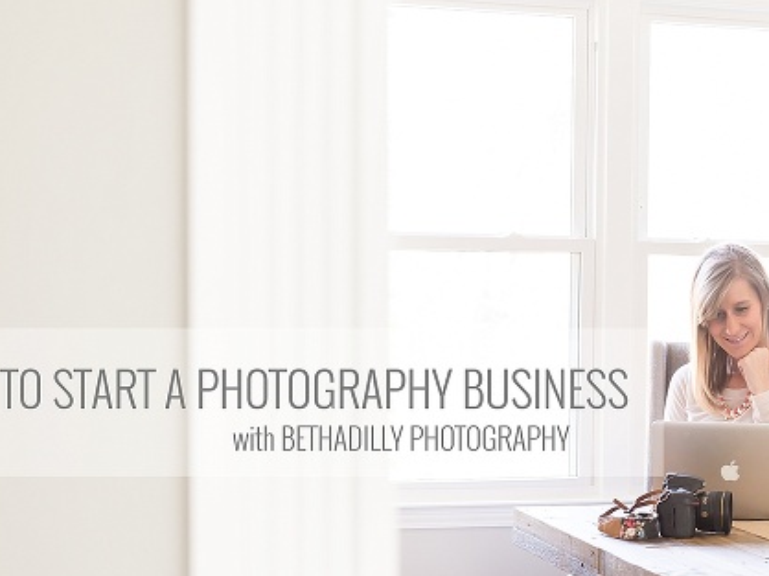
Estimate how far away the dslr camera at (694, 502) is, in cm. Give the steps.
Edges: (655, 506), (732, 506)
Real size ≈ 15.0 cm
Size in the image = 732 - 655 = 77 px
Focal length ≈ 1570 px
Depth = focal length * real size / size in the image = 1570 * 15.0 / 77 = 305.8 cm
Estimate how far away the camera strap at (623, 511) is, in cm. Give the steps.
Edges: (610, 537), (661, 488)
Real size ≈ 13.1 cm
Size in the image = sqrt((661 - 610)^2 + (537 - 488)^2) = 71 px
Depth = focal length * real size / size in the image = 1570 * 13.1 / 71 = 289.7 cm
